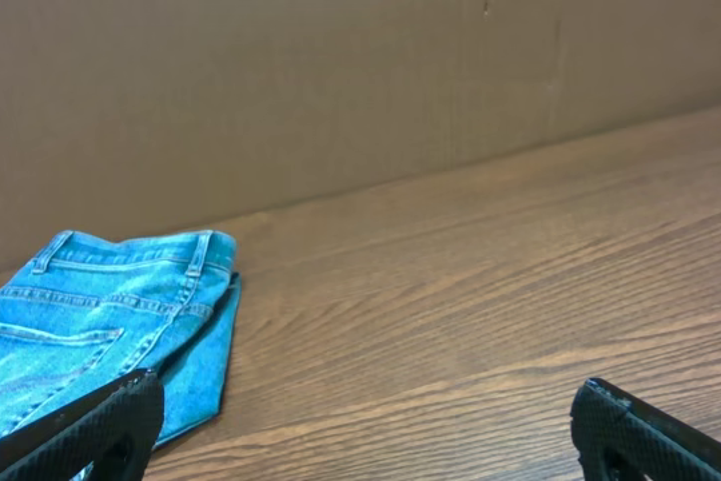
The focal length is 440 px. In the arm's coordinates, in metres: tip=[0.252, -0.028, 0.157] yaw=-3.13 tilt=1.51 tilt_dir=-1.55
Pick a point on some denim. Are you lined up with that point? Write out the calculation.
Denim: pixel (110, 307)
Where the gripper would land if lowered straight down: below the picture
Gap right in the picture ~ -0.250 m
Gap up in the picture ~ 0.229 m
Picture right, in the arm's axes = (cos(yaw), sin(yaw)) = (cos(-3.13), sin(-3.13)) = (-1.000, -0.012)
Picture up, in the arm's axes = (-sin(yaw), cos(yaw)) = (0.012, -1.000)
Move = gap right * picture right + gap up * picture up = -0.250 * (-1.000, -0.012) + 0.229 * (0.012, -1.000) = (0.253, -0.226) m
Goal = tip + move = (0.252, -0.028) + (0.253, -0.226) = (0.505, -0.254) m
Distance to move = sqrt(0.253**2 + (-0.226)**2) = 0.339 m
Lined up (within 0.02 m)? 0.339 >= 0.02, so no
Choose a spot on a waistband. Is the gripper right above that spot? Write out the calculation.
Waistband: pixel (204, 247)
Where the gripper would land if lowered straight down: below the picture
Gap right in the picture ~ -0.177 m
Gap up in the picture ~ 0.284 m
Picture right, in the arm's axes = (cos(yaw), sin(yaw)) = (cos(-3.13), sin(-3.13)) = (-1.000, -0.012)
Picture up, in the arm's axes = (-sin(yaw), cos(yaw)) = (0.012, -1.000)
Move = gap right * picture right + gap up * picture up = -0.177 * (-1.000, -0.012) + 0.284 * (0.012, -1.000) = (0.180, -0.282) m
Goal = tip + move = (0.252, -0.028) + (0.180, -0.282) = (0.432, -0.310) m
Distance to move = sqrt(0.180**2 + (-0.282)**2) = 0.335 m
Lined up (within 0.02 m)? 0.335 >= 0.02, so no
